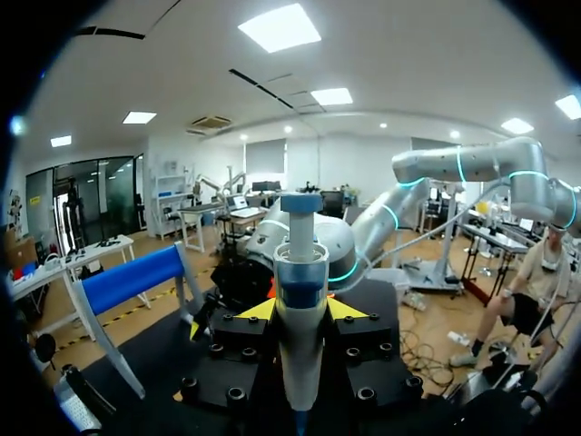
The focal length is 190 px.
1. Which is nearer to the camera, would you say: pixel column 369, row 173 or pixel column 378, row 104?
Pixel column 378, row 104 sits closer.
2. Depth of pixel column 309, row 162 from the viewer? Roughly is fine.
That's 18 feet.
3. Order pixel column 159, row 210 and pixel column 268, row 186 by distance to the camera: which is closest?
The closer one is pixel column 159, row 210.
4. What depth would a depth sensor at the camera report for pixel column 424, row 367? Roughly is fine.
It's 3 feet away.
